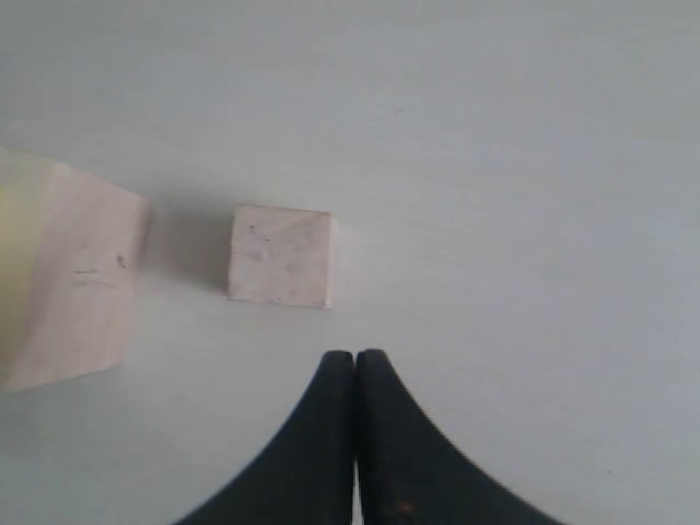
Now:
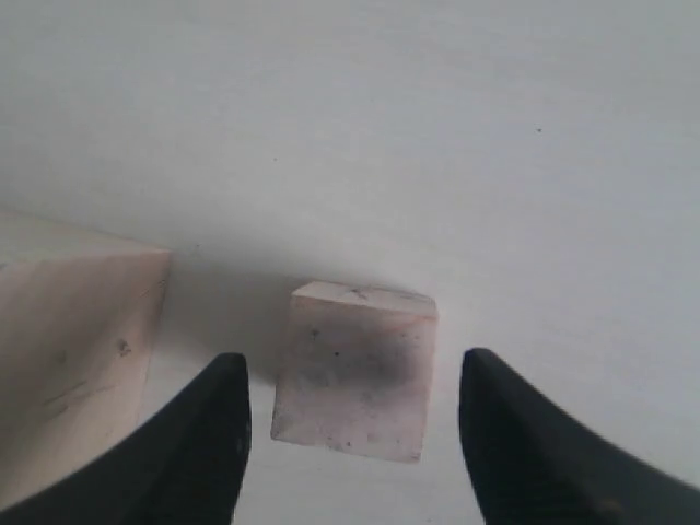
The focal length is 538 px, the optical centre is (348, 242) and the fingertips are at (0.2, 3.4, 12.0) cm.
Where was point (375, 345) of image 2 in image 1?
[292, 232]
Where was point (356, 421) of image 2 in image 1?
[282, 283]
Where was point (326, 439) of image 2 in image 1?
[263, 296]
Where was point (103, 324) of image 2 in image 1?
[108, 234]
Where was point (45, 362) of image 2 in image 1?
[74, 242]
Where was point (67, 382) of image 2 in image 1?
[86, 265]
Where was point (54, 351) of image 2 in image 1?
[79, 238]
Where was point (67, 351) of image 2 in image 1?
[87, 241]
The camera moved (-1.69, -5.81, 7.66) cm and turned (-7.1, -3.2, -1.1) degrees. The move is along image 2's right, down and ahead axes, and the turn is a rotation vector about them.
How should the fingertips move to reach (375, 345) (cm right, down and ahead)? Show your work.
Match in image 1: (292, 232)
Lens distortion: small
With the camera's turn undone = (292, 232) rotated by (7.1, 3.2, 1.1) degrees = (323, 164)
Shift in y = 164 − 345 = -181 px
Pixels from centre = 164 − 242 = -78 px
Depth = (focal length × move down − pixels from centre × move ahead) / shift = (538 × (-5.81) − (-78) × 7.66) / (-181) = (-3125.78 − (-597.48)) / (-181) = -2528.3 / (-181) = 14.0 cm
Right of the camera = (x − centre x) × depth / focal length = (375 − 348) × 14.0 / 538 = 0.7 cm
Down from the camera = (y − centre y) × depth / focal length = (345 − 242) × 14.0 / 538 = 2.7 cm
Offset = (right, down, depth) − fingertips = (0.7, 2.7, 14.0) − (0.2, 3.4, 12.0) = (0.5, -0.7, 2.0) cm
Would the fingertips close on that exact spot? no
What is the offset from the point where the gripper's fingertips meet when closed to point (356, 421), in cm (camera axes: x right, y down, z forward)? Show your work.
Match in image 1: (282, 283)
Lens distortion: small
With the camera's turn undone = (282, 283) rotated by (7.1, 3.2, 1.1) degrees = (312, 215)
Shift in y = 215 − 421 = -206 px
Pixels from centre = 215 − 242 = -27 px
Depth = (focal length × move down − pixels from centre × move ahead) / shift = (538 × (-5.81) − (-27) × 7.66) / (-206) = (-3125.78 − (-206.82)) / (-206) = -2918.96 / (-206) = 14.2 cm
Right of the camera = (x − centre x) × depth / focal length = (356 − 348) × 14.2 / 538 = 0.2 cm
Down from the camera = (y − centre y) × depth / focal length = (421 − 242) × 14.2 / 538 = 4.7 cm
Offset = (right, down, depth) − fingertips = (0.2, 4.7, 14.2) − (0.2, 3.4, 12.0) = (0.0, 1.3, 2.2) cm
Would the fingertips close on that exact spot? no
